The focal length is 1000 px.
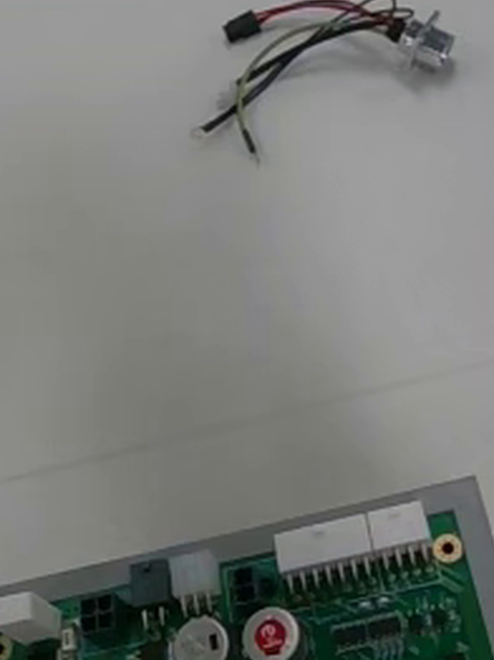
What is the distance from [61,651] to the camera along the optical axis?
0.34 meters

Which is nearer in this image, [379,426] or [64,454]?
[379,426]

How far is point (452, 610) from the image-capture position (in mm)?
310

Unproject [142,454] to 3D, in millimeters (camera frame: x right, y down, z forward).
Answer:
(-57, 69, 548)

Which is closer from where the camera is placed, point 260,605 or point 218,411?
point 260,605

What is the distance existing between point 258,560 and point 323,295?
0.26m

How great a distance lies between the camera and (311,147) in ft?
2.09

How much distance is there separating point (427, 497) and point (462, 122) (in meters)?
0.35

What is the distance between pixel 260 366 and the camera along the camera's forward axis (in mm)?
558

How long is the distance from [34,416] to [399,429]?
21.4 centimetres

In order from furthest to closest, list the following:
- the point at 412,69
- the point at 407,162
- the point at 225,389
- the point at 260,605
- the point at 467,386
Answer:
the point at 412,69
the point at 407,162
the point at 225,389
the point at 467,386
the point at 260,605

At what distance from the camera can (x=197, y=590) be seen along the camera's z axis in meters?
0.33

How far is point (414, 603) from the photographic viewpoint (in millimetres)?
314

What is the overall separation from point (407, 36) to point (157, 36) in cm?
19.7

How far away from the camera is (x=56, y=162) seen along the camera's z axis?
0.69 meters

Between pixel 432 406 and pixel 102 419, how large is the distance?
18.6 cm

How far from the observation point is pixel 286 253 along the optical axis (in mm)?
596

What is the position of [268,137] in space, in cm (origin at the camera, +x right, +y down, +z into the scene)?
(1.4, -12.7, 65.0)

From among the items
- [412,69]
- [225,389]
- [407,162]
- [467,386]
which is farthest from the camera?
[412,69]

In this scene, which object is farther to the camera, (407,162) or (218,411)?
(407,162)

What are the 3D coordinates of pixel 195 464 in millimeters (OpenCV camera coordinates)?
(-28, 72, 535)

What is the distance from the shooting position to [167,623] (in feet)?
1.07

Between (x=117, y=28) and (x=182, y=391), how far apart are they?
33.3cm
